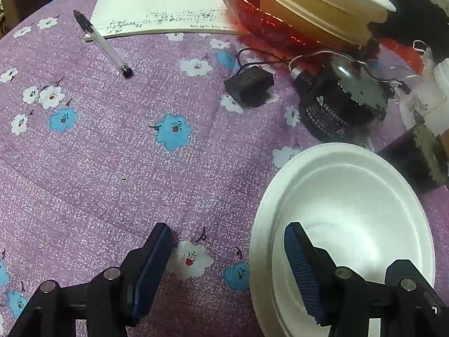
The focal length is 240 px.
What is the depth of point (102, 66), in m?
0.16
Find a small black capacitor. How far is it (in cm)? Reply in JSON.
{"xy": [248, 87], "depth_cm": 16.9}
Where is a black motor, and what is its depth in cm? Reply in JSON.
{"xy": [337, 103], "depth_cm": 14.9}
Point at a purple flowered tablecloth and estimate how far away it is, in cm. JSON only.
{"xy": [86, 152], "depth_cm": 13.3}
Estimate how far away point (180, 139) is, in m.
0.15
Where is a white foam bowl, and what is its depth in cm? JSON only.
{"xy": [349, 221], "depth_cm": 14.2}
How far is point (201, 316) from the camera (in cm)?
10.9
